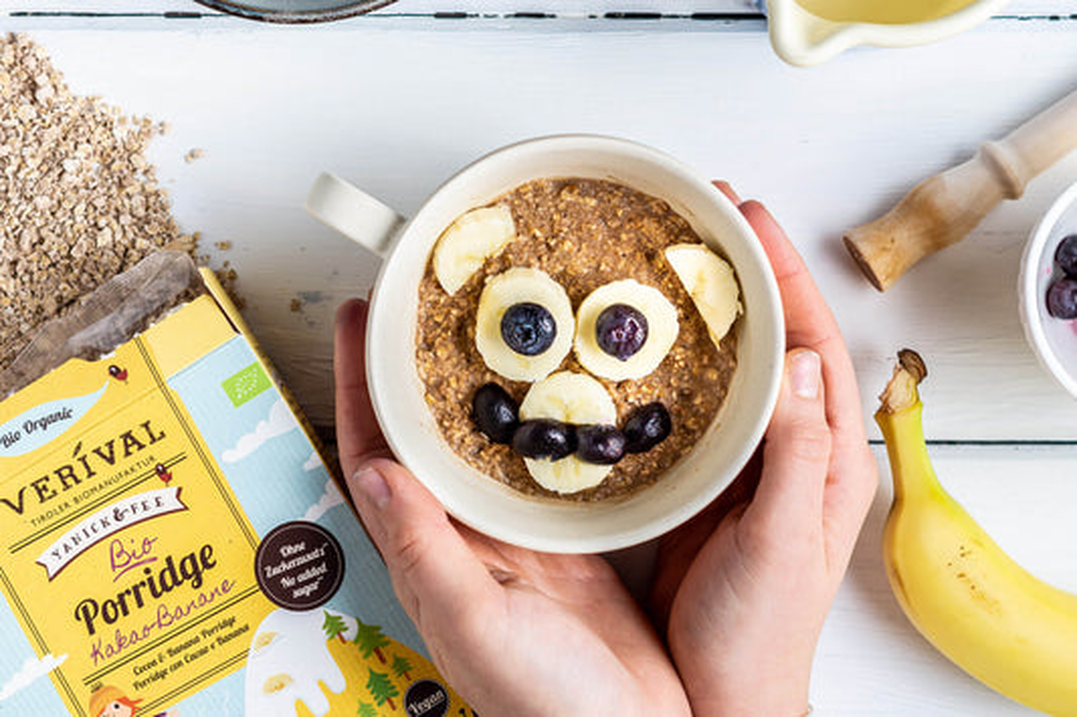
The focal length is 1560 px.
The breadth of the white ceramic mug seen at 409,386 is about 11.1 centimeters.
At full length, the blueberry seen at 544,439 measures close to 1.6 centimeters.
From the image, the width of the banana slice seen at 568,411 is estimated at 3.2 centimeters.
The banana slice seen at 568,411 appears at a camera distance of 42.3 centimeters.
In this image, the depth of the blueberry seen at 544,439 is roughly 41.5 centimeters.
